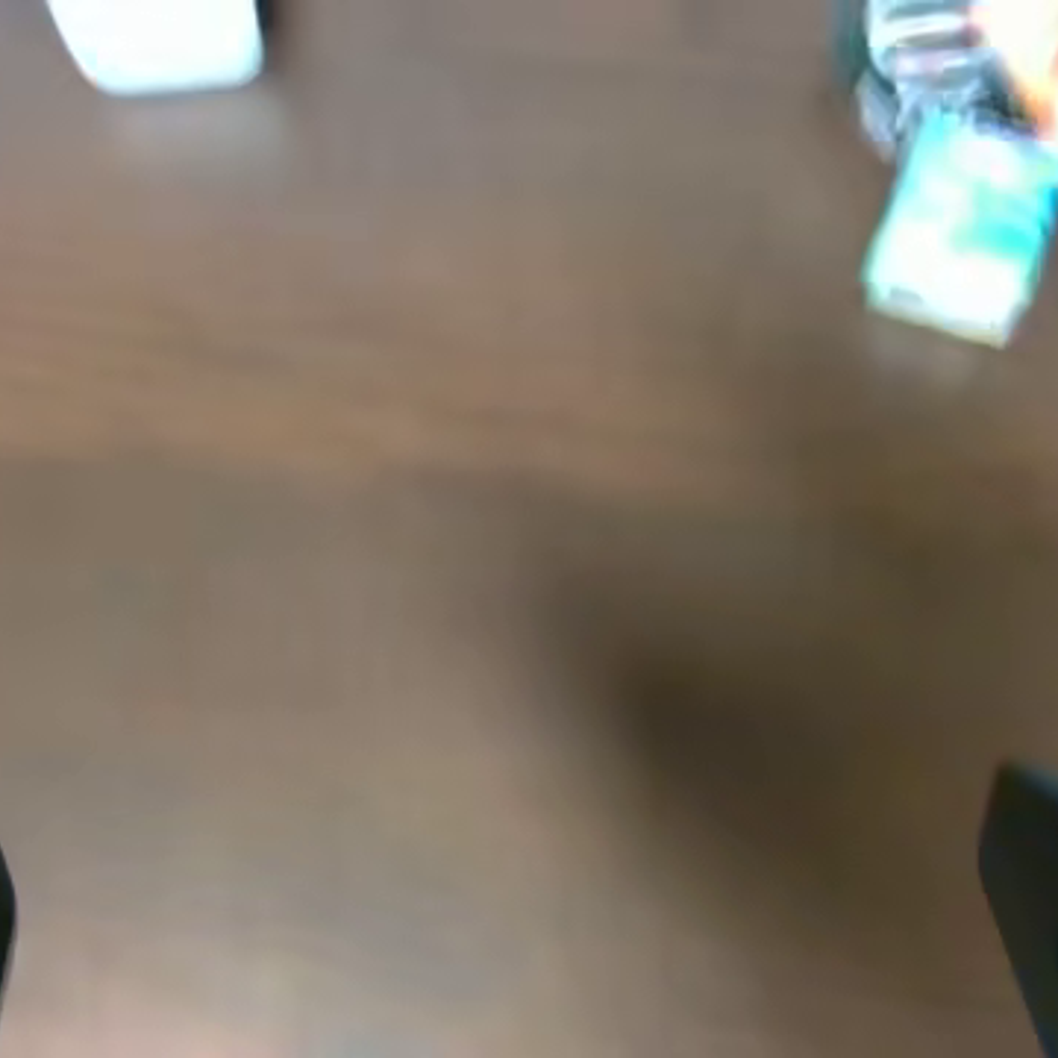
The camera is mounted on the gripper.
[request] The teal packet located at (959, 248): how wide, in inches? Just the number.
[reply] 2
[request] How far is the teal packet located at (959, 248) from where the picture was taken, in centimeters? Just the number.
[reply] 33
